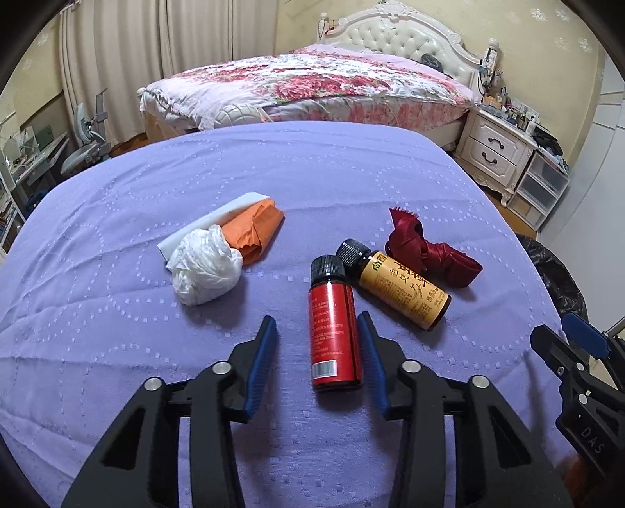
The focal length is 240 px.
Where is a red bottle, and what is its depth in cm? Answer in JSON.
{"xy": [335, 355], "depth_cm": 9.8}
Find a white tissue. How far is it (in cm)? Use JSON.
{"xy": [205, 267], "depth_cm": 10.7}
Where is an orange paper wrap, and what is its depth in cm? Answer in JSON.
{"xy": [248, 233], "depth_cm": 14.8}
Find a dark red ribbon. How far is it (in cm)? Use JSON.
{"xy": [406, 245], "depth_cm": 13.2}
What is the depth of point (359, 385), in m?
0.10
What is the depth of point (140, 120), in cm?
165.8
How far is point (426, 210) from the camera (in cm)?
19.2
